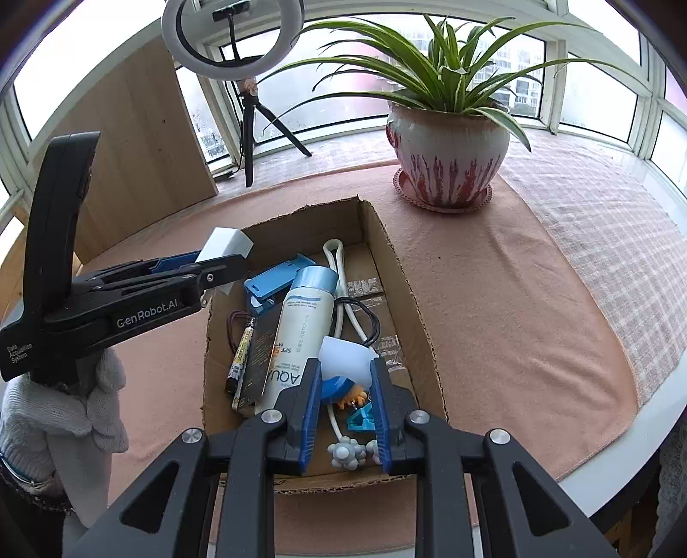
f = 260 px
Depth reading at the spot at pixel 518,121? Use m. 0.510 m
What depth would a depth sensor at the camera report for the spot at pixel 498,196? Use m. 0.338 m
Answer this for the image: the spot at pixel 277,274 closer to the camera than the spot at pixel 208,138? yep
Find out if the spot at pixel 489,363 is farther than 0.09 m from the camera yep
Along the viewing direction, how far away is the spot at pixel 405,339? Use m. 0.222 m
